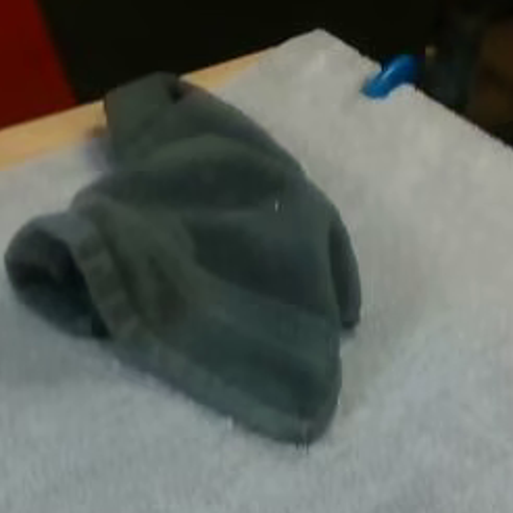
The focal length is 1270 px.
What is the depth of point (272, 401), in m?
0.541
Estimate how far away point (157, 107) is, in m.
0.655
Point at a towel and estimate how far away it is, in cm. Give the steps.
Position in the image: (207, 280)
Edges: (147, 374), (272, 141)
Size in pixels = √((272 - 147)² + (374 - 141)²) = 264 px
Physical size ≈ 12.4 cm
Distance from the camera = focal length · physical size / size in pixels = 1270 · 12.4 / 264 = 59.7 cm
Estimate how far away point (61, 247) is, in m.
0.563
